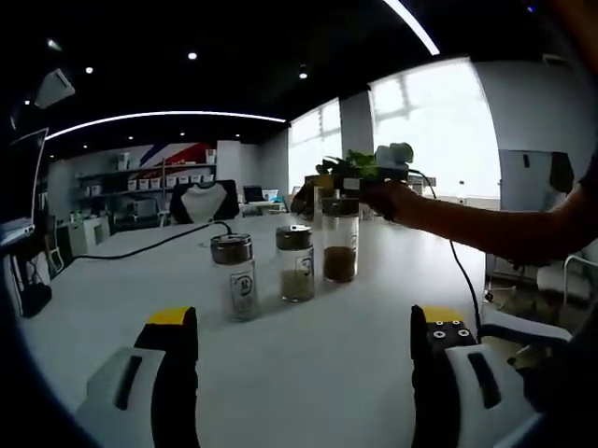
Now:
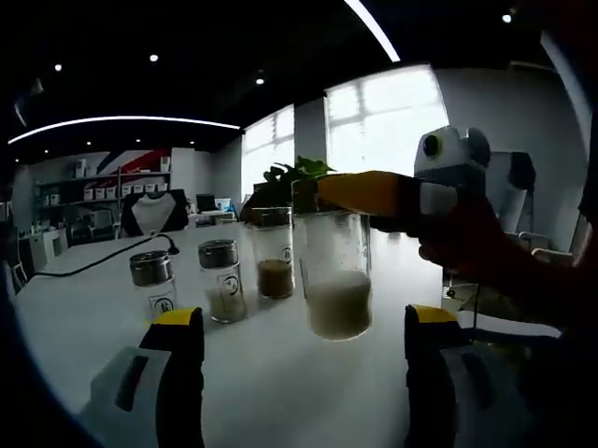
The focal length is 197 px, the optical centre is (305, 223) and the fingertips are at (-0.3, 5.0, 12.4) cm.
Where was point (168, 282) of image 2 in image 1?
[249, 262]
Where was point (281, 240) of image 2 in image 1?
[348, 228]
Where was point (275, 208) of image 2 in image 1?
[344, 198]
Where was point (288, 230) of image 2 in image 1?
[353, 219]
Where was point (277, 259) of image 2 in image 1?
[343, 246]
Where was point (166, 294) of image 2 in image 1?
[247, 272]
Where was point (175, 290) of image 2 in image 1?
[253, 270]
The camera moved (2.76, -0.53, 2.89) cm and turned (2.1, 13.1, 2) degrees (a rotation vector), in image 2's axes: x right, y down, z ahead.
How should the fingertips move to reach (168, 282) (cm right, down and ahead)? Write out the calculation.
Match in image 1: (249, 262)
Lens distortion: too large to triangulate
Depth by eye ≈ 13.8 cm
Right of the camera ≈ -12.2 cm
Down from the camera ≈ 5.2 cm
Offset = (right, down, depth) − fingertips = (-12.2, 5.2, 13.8) − (-0.3, 5.0, 12.4) = (-11.9, 0.2, 1.4) cm
If I closed now, would that point be between the fingertips? no
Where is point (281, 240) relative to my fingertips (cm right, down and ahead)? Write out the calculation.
Match in image 1: (348, 228)
Lens distortion: small
Corrected for the turn = (348, 228) rotated by (-2.1, -13.1, -2) degrees = (303, 234)
Disparity in x = 303 − 281 = 22 px
Pixels from centre = 303 − 305 = -2 px
Depth = (focal length × move right − pixels from centre × move ahead) / disparity = (197 × 2.76 − (-2) × 2.89) / 22 = (543.72 − (-5.78)) / 22 = 549.5 / 22 = 25.0 cm
Right of the camera = (x − centre x) × depth / focal length = (281 − 305) × 25.0 / 197 = -3.0 cm
Down from the camera = (y − centre y) × depth / focal length = (240 − 223) × 25.0 / 197 = 2.2 cm
Offset = (right, down, depth) − fingertips = (-3.0, 2.2, 25.0) − (-0.3, 5.0, 12.4) = (-2.7, -2.8, 12.6) cm
If I closed now, would that point be between the fingertips? no
